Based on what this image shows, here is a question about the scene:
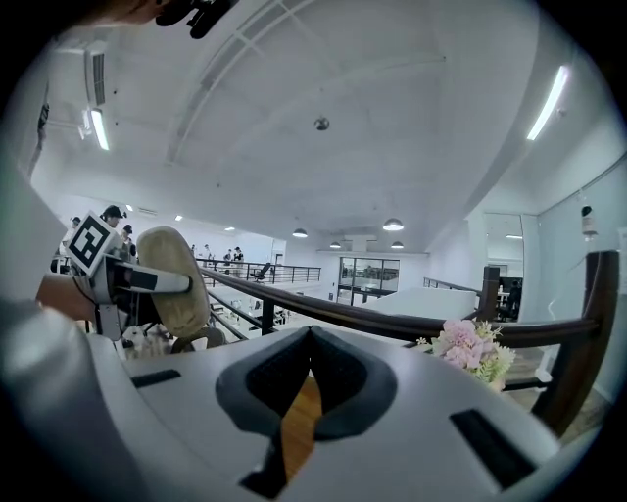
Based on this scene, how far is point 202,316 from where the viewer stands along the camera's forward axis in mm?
174

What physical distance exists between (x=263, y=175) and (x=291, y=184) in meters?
0.809

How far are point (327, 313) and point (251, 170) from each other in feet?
12.701

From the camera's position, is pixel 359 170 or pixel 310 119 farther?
pixel 359 170

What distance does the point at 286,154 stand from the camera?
2.779 m

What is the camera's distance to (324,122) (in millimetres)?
1450

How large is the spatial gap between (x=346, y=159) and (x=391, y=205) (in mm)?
2268

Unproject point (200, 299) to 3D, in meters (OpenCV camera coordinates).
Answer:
(-0.158, 0.066, 0.175)

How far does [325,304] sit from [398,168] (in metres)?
3.489

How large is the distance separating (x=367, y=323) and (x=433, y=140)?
326.6 centimetres

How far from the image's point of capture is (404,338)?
400mm

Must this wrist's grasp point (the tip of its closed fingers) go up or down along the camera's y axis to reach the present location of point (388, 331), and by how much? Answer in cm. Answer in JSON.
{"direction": "down", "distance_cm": 21.1}

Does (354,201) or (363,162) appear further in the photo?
(354,201)

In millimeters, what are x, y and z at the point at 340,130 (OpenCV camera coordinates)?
(487, -2116, 2123)

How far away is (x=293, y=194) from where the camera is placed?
432.2cm

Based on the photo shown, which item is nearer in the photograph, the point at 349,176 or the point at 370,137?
the point at 370,137

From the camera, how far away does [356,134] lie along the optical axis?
2.155m

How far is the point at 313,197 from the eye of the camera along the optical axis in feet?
14.504

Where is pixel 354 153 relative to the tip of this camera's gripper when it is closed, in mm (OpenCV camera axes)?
(850, -2058, 2499)

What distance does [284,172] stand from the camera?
3351 mm

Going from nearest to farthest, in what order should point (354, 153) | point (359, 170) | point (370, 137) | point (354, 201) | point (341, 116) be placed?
point (341, 116)
point (370, 137)
point (354, 153)
point (359, 170)
point (354, 201)

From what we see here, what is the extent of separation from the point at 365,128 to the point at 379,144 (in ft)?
1.454

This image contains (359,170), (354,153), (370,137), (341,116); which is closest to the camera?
(341,116)

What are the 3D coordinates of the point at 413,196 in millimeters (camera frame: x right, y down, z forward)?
(2825, -1563, 3508)

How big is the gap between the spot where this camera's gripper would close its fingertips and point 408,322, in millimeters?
466

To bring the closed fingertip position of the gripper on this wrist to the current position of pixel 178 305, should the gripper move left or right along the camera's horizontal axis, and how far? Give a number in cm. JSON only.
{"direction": "left", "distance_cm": 16.9}

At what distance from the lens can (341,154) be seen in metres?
2.678
